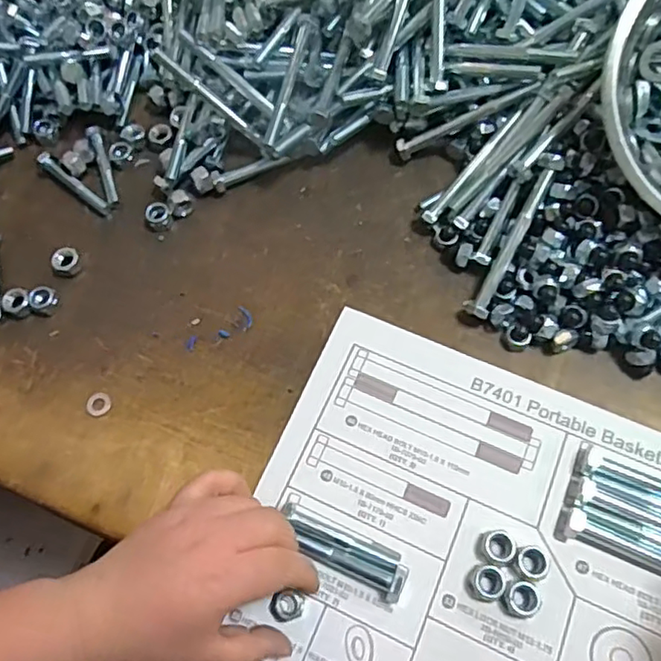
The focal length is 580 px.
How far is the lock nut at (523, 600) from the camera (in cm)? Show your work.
Endpoints: (502, 599), (540, 599)
Actual size ≈ 2.1 cm
Size in the image = 540 − 502 = 38 px
Depth = focal length × actual size / size in the image = 580 × 2.1 / 38 = 32.1 cm
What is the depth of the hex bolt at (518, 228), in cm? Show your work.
Endpoints: (555, 156), (475, 317)
Actual size ≈ 11.7 cm
Size in the image = √((555 − 475)² + (317 − 156)²) = 180 px
Depth = focal length × actual size / size in the image = 580 × 11.7 / 180 = 37.7 cm
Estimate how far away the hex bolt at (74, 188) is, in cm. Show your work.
Endpoints: (38, 155), (109, 215)
Actual size ≈ 7.0 cm
Size in the image = √((109 − 38)² + (215 − 155)²) = 93 px
Depth = focal length × actual size / size in the image = 580 × 7.0 / 93 = 43.7 cm
